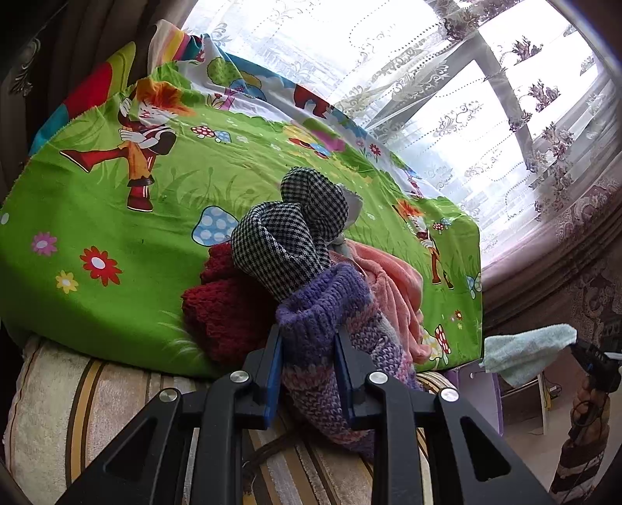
Question: Tell me the distance from the camera to pixel <233, 109>. [cm] Digits only.
Answer: 36.8

Question: Tell me the distance from the camera to pixel <112, 303>. [cm] Digits only.
Answer: 11.8

Question: Tell me the distance from the camera to pixel <185, 322>. [cm] Digits only.
Answer: 15.1

Question: Tell me the distance from the camera to pixel <332, 438>. [cm] Digits only.
Answer: 11.2

Question: Tell me the distance from the camera to pixel <140, 216>. [cm] Digits only.
Answer: 17.2

Question: Tell me the distance from the camera to pixel <341, 178>. [cm] Digits only.
Answer: 44.4

Question: Distance of pixel <419, 214> from the lens? [cm] Digits only.
Answer: 59.4

Question: How far is pixel <185, 322> from pixel <140, 216>? [cm] Digits only.
Answer: 10.6

